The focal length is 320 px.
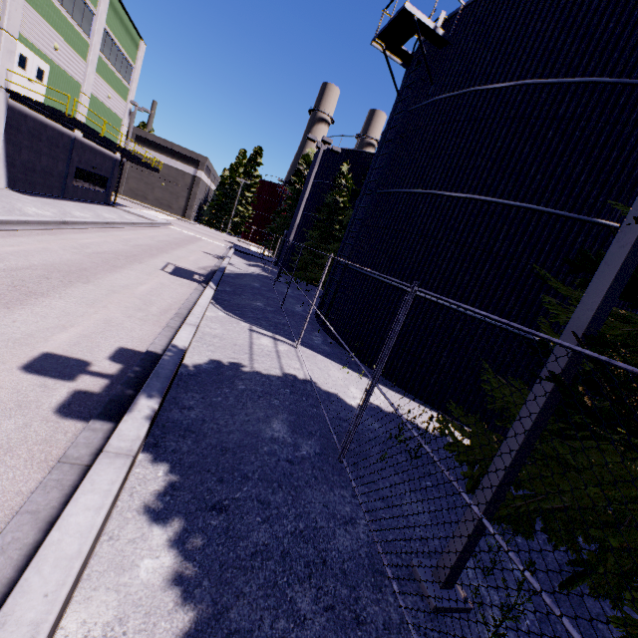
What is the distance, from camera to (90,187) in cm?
2855

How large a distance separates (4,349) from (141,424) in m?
2.97

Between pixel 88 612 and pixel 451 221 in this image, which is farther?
pixel 451 221

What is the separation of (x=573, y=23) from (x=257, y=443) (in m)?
12.3

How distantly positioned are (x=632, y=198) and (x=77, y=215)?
26500mm

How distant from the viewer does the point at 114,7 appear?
23672 millimetres

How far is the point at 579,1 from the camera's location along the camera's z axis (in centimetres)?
795

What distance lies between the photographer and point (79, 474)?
3459mm

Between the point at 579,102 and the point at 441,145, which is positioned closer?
the point at 579,102

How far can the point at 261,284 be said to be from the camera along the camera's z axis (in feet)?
64.1

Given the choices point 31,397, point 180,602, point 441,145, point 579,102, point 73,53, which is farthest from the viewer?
point 73,53

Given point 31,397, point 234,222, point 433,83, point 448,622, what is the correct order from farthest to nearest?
point 234,222 → point 433,83 → point 31,397 → point 448,622

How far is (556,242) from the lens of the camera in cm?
802

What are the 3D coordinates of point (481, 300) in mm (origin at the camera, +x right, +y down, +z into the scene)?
(4519, -511, 8844)

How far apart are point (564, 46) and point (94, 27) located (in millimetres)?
29100

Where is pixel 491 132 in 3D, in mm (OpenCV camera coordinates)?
(4892, -5287, 9023)

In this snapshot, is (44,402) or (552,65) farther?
(552,65)

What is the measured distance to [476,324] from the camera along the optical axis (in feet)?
29.2

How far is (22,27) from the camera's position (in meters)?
16.6

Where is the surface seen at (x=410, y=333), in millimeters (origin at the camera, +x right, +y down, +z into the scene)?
(2875, 456, 10055)

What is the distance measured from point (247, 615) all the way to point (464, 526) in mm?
2375

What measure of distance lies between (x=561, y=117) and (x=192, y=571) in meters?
11.6

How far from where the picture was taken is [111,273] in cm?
1098
